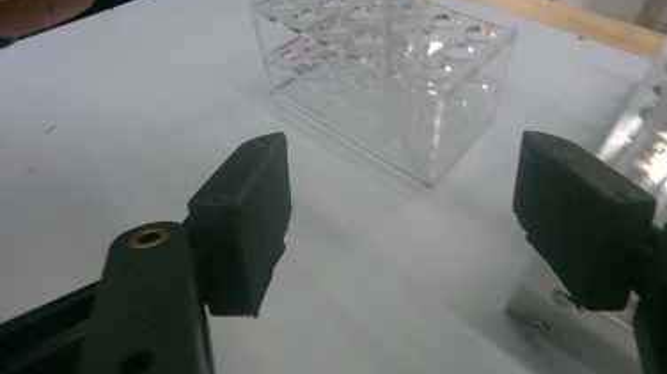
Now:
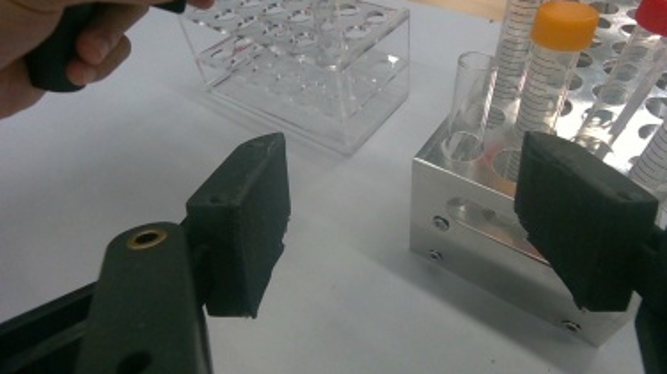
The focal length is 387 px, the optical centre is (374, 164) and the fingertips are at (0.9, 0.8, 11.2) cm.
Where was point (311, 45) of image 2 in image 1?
[399, 58]
